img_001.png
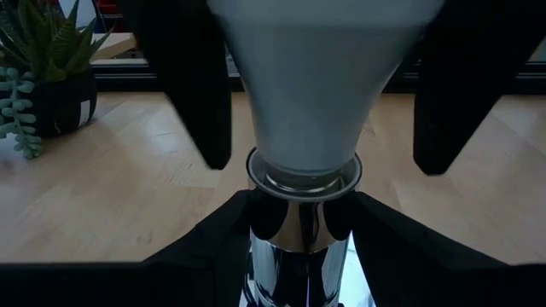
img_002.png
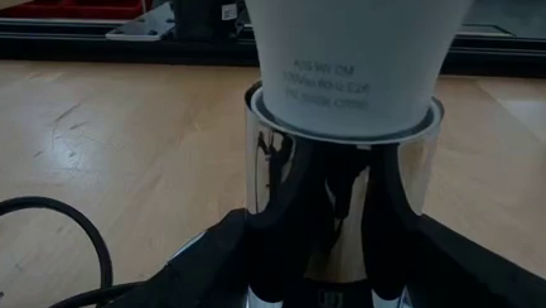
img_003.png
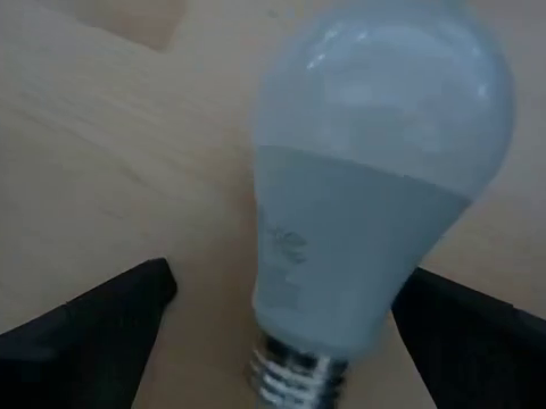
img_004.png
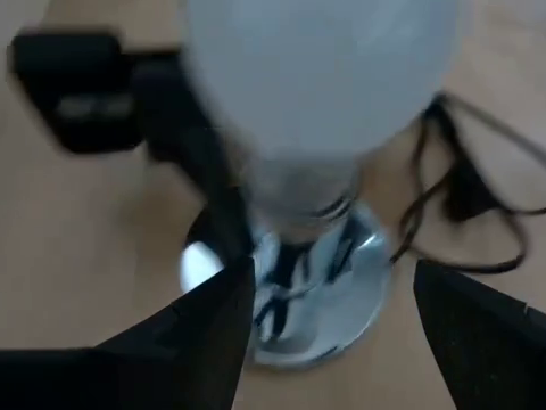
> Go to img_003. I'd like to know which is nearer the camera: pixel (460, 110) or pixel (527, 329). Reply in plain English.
Looking at pixel (460, 110) and pixel (527, 329), what sits nearer the lens is pixel (527, 329).
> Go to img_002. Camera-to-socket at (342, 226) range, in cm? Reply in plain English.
Looking through the camera, the socket at (342, 226) is about 8.1 cm away.
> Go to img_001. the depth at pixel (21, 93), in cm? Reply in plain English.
The depth at pixel (21, 93) is 23.4 cm.
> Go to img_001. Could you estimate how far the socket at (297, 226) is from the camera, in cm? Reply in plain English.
The distance from the camera to the socket at (297, 226) is 8.5 cm.
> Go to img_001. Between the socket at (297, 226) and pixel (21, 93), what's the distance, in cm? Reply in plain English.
The vector from the socket at (297, 226) to pixel (21, 93) has a length of 28.0 cm.
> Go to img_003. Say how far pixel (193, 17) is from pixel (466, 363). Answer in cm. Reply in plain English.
A string stretched from pixel (193, 17) to pixel (466, 363) would measure 12.6 cm.
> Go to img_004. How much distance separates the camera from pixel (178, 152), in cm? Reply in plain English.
Pixel (178, 152) sits 16.4 cm from the camera.
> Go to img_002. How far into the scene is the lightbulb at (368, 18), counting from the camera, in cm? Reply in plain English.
Judging by eye, the lightbulb at (368, 18) is 6.4 cm from the camera.
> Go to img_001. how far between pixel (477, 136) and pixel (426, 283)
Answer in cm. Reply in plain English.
The segment joining pixel (477, 136) and pixel (426, 283) has a length of 25.2 cm.
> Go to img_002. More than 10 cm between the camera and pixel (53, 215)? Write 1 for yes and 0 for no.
1
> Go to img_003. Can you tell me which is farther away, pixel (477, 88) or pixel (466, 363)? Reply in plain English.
Between pixel (477, 88) and pixel (466, 363), the more distant from the lens is pixel (477, 88).
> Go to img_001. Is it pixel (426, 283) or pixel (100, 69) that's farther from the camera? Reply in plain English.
Out of pixel (426, 283) and pixel (100, 69), the one further from the camera is pixel (100, 69).
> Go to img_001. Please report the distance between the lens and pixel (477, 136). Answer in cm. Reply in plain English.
The camera sees pixel (477, 136) at a depth of 25.3 cm.
